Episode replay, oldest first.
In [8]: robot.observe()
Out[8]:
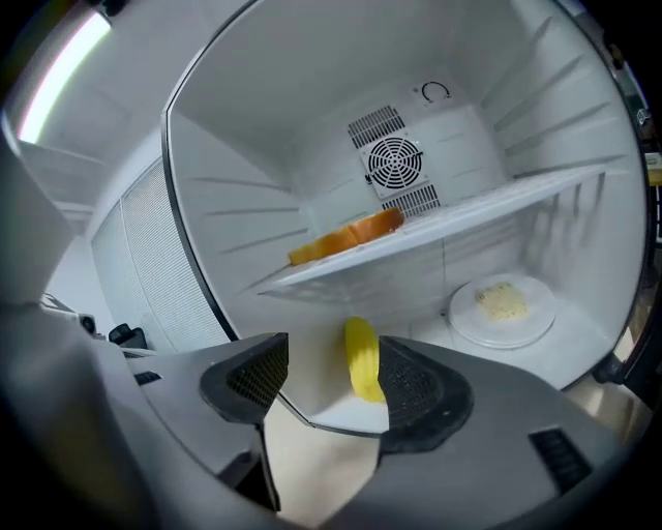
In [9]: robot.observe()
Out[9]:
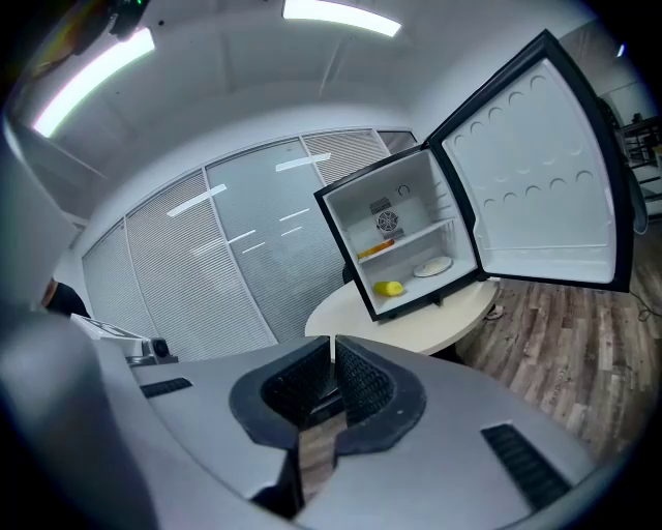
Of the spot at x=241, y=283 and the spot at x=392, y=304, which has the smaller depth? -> spot at x=392, y=304
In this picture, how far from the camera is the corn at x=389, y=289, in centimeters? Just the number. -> 49.8
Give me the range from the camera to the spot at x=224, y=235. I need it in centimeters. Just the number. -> 123.9
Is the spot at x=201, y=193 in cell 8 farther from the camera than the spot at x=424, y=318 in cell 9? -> no
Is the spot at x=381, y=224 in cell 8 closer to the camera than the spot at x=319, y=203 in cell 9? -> yes
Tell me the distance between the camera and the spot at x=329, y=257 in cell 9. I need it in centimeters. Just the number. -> 150.1
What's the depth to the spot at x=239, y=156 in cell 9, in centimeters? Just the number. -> 130.2
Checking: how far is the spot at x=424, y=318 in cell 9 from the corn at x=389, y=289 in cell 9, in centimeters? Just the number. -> 14.4
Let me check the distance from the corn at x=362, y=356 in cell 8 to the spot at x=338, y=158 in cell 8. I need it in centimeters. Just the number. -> 28.5
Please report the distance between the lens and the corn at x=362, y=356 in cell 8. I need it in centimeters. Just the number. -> 15.6
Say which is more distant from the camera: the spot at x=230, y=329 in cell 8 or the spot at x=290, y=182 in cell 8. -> spot at x=290, y=182 in cell 8
